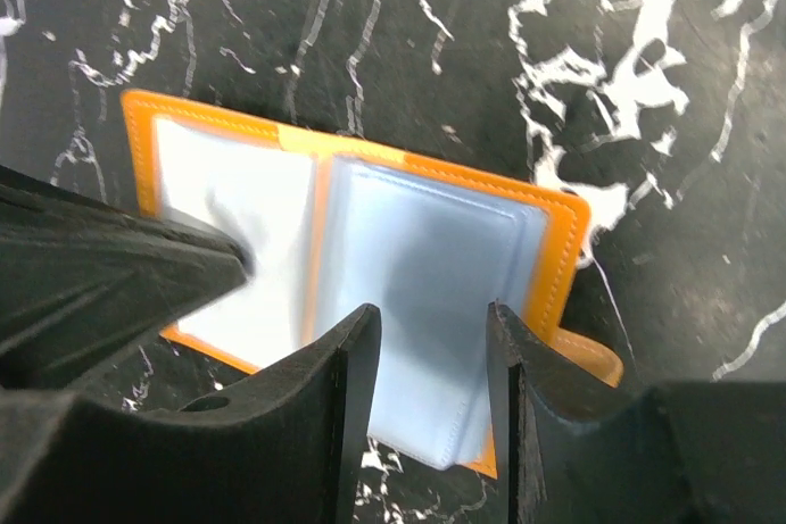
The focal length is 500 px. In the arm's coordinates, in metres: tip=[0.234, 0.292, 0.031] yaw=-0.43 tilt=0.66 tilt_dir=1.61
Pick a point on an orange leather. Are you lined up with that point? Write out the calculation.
Orange leather: at (148, 106)
Spot straight below the gripper: (441, 301)
Gap right in the image: about -0.106 m
Gap up in the image: about 0.060 m
Image right, in the arm's axes = (cos(yaw), sin(yaw)) = (cos(-0.43), sin(-0.43)) = (0.909, -0.417)
Image up, in the arm's axes = (-sin(yaw), cos(yaw)) = (0.417, 0.909)
Move = gap right * image right + gap up * image up = -0.106 * (0.909, -0.417) + 0.060 * (0.417, 0.909) = (-0.071, 0.099) m
New position = tip + move = (0.234, 0.292) + (-0.071, 0.099) = (0.163, 0.391) m
Distance to move = sqrt((-0.071)^2 + 0.099^2) = 0.122 m
Lined up (within 0.02 m)? 0.122 >= 0.02, so no
